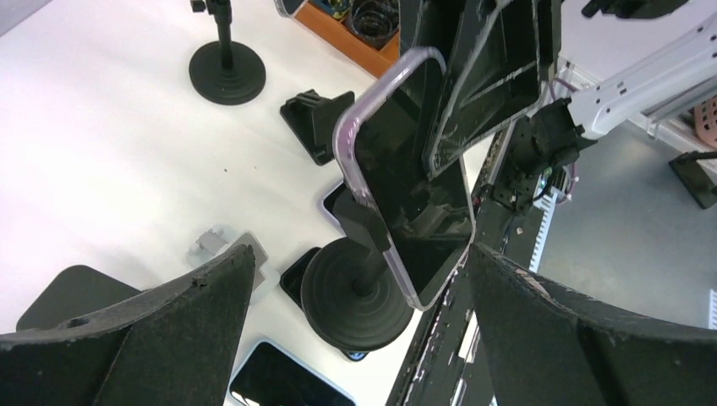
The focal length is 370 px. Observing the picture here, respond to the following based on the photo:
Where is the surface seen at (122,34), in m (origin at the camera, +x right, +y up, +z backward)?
(-0.365, 0.256, -0.546)

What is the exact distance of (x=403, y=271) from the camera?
0.20m

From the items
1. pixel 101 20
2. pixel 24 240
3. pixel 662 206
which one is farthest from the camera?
pixel 662 206

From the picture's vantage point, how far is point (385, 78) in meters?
0.16

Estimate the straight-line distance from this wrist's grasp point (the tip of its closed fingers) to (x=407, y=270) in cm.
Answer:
6.2

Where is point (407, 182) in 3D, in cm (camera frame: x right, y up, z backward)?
(2.1, 1.1, -17.9)

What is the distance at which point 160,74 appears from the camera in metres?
0.54

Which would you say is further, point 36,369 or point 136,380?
point 136,380

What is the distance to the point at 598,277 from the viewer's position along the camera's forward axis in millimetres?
612

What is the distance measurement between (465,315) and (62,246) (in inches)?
20.91

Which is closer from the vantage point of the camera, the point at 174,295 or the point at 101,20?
the point at 174,295

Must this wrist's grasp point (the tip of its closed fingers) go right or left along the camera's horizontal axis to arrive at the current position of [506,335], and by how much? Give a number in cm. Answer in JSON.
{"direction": "right", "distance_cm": 4.4}

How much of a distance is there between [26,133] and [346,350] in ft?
1.62

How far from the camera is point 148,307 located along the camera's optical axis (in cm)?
8.3

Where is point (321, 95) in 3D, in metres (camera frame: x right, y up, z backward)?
(-0.070, 0.179, -0.599)

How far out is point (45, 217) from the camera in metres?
0.44

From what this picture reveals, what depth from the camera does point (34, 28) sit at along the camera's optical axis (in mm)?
515

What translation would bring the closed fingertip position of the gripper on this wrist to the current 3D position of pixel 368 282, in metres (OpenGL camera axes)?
(0.005, -0.050, -0.170)

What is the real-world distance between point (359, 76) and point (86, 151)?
418mm

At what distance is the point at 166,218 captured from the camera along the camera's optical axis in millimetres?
475

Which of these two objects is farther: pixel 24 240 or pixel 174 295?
pixel 24 240

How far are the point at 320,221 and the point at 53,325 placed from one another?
30.7 cm

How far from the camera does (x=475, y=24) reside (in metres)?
0.17

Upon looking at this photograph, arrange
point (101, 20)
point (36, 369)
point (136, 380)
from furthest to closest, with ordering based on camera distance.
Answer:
point (101, 20) > point (136, 380) > point (36, 369)

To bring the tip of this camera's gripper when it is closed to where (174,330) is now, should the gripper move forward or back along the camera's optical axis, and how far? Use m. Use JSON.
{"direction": "back", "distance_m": 0.064}

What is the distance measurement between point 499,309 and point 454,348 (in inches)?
17.40

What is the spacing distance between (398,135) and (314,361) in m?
0.38
